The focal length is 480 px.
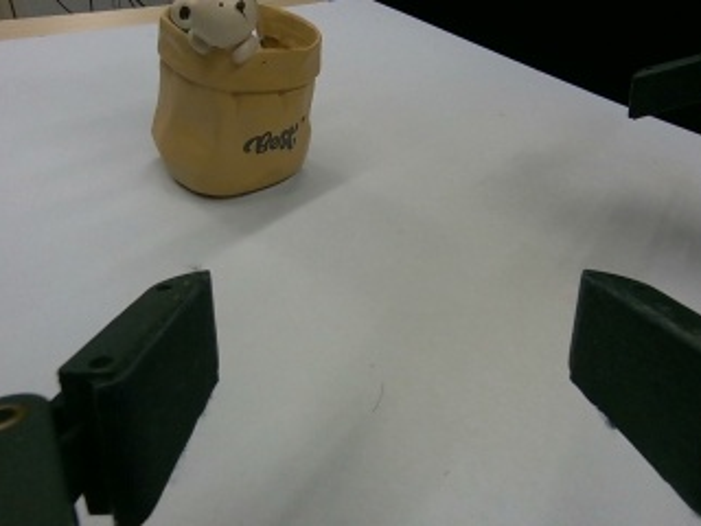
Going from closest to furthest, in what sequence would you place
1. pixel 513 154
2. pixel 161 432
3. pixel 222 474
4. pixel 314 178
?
pixel 161 432, pixel 222 474, pixel 314 178, pixel 513 154

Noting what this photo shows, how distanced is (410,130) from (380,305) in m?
0.186

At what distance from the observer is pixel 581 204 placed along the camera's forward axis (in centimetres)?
32.1

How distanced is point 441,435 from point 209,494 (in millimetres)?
82

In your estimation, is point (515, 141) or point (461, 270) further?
point (515, 141)

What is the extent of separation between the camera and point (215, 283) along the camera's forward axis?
0.210 meters

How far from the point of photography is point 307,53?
22.9 centimetres

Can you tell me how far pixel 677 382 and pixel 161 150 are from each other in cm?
23.9

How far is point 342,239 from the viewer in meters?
0.248

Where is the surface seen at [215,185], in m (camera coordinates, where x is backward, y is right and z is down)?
(-0.242, -0.068, -0.039)

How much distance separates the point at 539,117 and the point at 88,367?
44.0 centimetres

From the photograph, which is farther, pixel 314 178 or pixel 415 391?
pixel 314 178

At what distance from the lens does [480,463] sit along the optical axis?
0.169m

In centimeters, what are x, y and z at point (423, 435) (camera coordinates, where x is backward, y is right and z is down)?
(-17.4, 2.7, 6.3)

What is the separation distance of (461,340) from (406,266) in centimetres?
5.0

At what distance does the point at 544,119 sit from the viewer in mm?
421

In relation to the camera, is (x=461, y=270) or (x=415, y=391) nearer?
(x=415, y=391)

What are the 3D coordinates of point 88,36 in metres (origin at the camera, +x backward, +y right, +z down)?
(-0.378, -0.208, -0.180)

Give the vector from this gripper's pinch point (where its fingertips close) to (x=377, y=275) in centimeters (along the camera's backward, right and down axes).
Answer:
(-12.0, 0.2, -0.2)

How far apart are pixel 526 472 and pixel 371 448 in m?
0.057

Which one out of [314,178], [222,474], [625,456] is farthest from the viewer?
[314,178]

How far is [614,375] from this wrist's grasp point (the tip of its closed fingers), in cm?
4.8

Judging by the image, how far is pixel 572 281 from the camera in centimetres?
25.7

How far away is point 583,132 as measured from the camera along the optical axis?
1.368 ft

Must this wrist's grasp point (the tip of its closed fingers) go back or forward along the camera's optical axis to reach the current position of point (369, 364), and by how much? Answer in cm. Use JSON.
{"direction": "forward", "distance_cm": 7.9}

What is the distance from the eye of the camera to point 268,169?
25.2 cm

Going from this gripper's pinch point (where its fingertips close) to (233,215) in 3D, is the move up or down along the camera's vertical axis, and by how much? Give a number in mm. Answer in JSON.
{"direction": "up", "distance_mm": 32}
